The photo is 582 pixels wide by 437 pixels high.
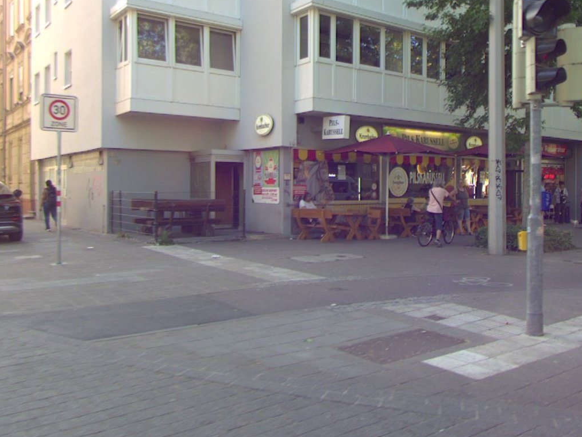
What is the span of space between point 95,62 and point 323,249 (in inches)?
361

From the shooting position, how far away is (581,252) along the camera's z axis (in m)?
12.4

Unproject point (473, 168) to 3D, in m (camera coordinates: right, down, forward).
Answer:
(7.97, -2.10, 24.50)

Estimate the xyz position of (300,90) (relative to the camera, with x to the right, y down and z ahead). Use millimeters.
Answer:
(288, -3448, 15830)

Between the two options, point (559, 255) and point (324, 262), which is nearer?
point (324, 262)

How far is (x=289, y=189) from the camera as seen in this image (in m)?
16.3

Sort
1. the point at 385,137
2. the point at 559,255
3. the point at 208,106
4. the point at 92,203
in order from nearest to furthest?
the point at 559,255 < the point at 385,137 < the point at 208,106 < the point at 92,203

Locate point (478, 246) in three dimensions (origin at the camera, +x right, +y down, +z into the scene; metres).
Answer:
(4.52, 0.64, 13.64)

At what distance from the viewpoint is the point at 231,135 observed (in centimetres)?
1817

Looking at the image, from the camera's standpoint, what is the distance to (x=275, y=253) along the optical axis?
39.7ft

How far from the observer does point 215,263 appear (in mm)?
10775

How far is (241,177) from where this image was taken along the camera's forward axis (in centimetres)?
1812

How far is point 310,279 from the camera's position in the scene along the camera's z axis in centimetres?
898

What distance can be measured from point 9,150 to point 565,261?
91.8 feet

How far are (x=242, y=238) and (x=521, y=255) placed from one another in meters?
7.11

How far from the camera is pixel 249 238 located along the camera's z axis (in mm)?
15538

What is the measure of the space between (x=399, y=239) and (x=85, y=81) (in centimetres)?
1059

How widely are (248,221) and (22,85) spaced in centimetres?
1551

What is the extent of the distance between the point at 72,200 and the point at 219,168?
17.4 feet

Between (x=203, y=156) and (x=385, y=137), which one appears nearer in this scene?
(x=385, y=137)

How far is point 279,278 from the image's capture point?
9.04 metres

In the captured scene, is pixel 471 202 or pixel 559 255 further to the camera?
pixel 471 202

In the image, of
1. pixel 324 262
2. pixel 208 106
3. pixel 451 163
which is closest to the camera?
pixel 324 262
